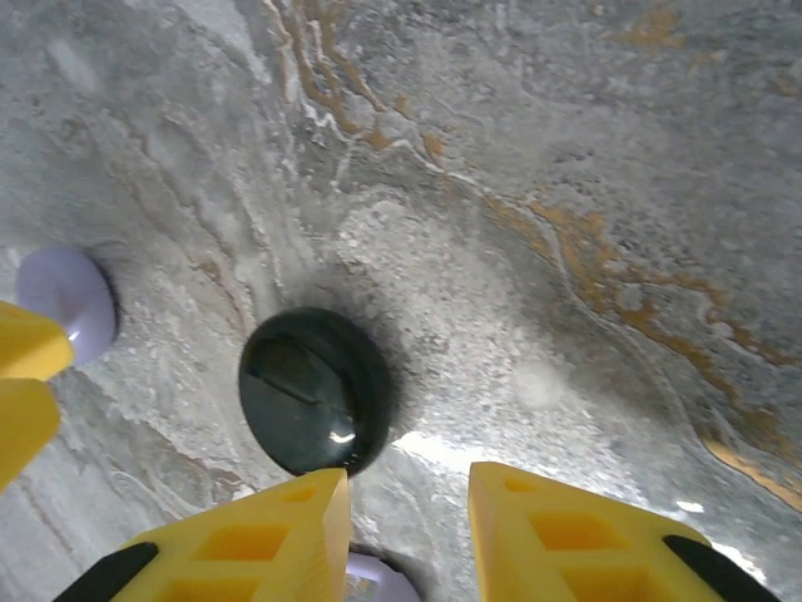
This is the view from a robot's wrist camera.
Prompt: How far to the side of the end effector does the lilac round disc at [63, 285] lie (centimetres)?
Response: left by 13.2

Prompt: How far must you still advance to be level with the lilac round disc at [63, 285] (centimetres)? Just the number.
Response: 10.4

